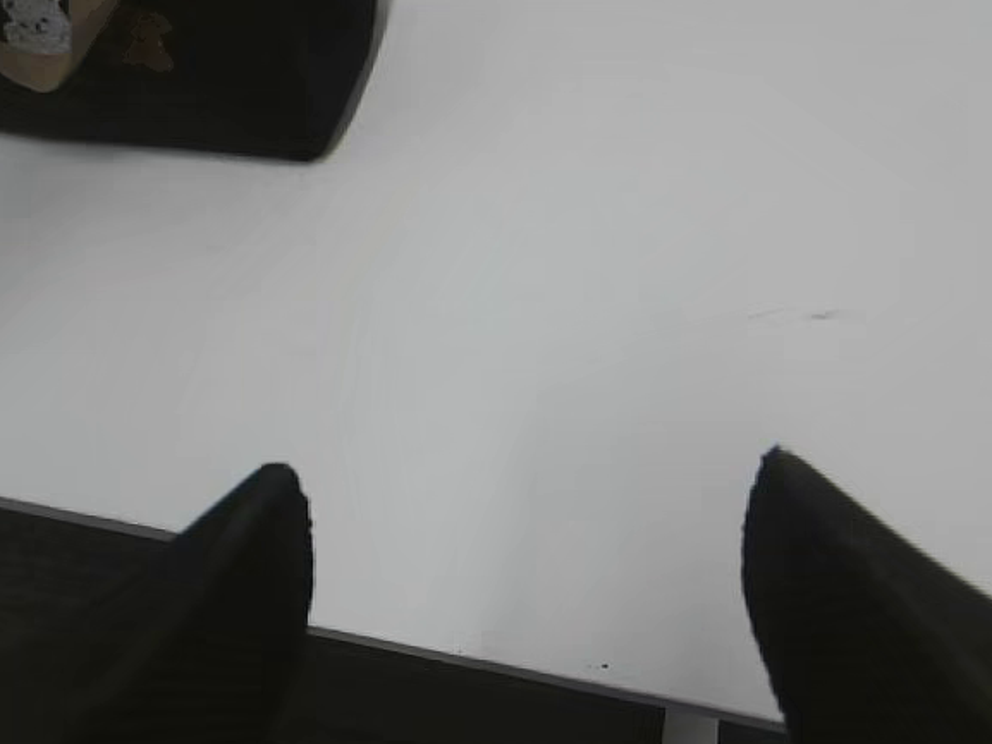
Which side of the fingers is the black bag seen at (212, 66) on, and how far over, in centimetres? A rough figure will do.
15 left
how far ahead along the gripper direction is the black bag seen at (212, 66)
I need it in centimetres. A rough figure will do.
34
